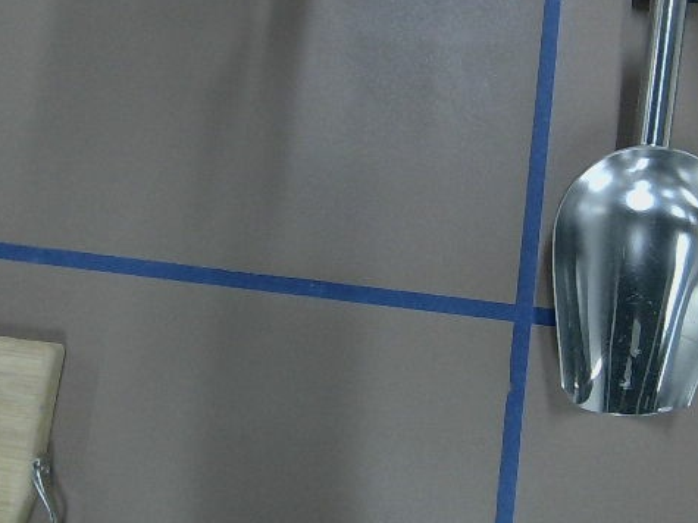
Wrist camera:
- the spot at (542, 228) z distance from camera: 40 cm
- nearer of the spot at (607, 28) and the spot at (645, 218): the spot at (645, 218)
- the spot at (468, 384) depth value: 39 cm
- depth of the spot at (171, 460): 39 cm
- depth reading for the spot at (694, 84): 40 cm
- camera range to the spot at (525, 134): 40 cm
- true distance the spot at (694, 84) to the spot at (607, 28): 6 cm
